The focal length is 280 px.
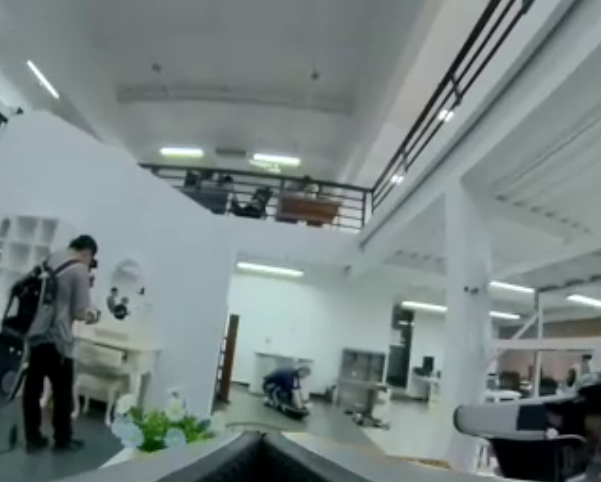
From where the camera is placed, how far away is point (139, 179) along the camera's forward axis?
114.93 inches

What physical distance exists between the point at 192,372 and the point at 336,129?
5787 millimetres

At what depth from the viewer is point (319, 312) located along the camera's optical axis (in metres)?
4.872

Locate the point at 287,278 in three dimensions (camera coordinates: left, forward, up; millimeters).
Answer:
(224, 5012, -644)

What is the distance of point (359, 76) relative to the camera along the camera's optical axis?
5086mm

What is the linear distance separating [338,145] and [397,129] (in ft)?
6.369

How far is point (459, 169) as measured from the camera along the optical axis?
7.158ft

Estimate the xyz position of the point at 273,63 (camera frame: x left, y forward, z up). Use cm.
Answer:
(39.4, 494.4, 323.1)

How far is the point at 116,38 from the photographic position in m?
4.098

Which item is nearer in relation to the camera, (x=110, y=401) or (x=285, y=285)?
(x=110, y=401)

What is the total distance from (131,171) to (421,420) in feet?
18.329

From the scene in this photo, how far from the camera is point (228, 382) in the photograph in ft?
11.844

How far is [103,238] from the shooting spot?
2.596 m

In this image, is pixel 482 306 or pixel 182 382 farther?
pixel 182 382

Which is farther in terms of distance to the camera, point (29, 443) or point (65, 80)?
point (65, 80)

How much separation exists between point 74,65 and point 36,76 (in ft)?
2.534

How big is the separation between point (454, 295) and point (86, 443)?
112.41 inches

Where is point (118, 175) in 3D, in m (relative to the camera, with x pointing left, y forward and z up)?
(2.025, 2.886, 0.816)

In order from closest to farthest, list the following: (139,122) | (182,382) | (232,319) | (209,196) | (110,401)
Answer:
1. (110,401)
2. (182,382)
3. (232,319)
4. (209,196)
5. (139,122)

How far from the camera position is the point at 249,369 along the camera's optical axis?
14.262ft

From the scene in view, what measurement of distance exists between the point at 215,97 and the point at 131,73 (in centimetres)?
175.5

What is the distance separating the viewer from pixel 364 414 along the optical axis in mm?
4246

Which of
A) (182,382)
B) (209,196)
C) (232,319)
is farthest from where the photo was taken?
(209,196)
